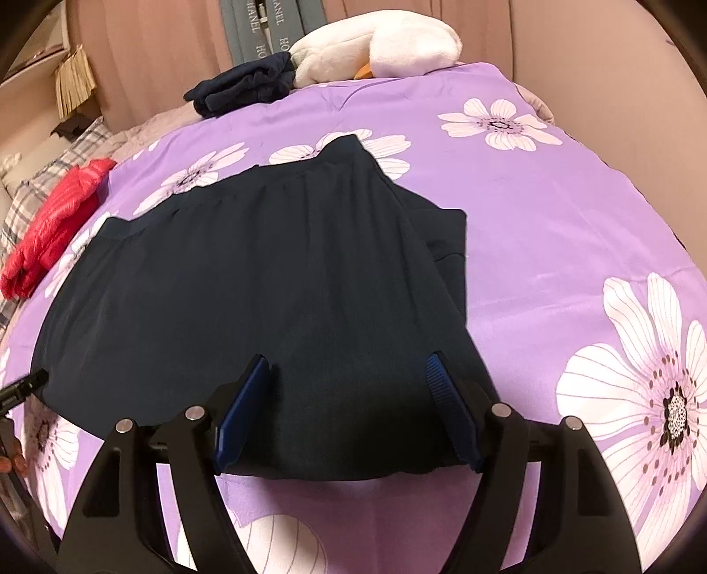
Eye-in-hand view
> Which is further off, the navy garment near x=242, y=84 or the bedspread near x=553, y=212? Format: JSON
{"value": "navy garment"}
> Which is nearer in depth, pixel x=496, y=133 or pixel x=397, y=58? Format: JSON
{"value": "pixel x=496, y=133"}
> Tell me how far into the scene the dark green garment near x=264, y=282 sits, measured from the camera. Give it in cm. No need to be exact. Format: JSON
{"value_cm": 17}
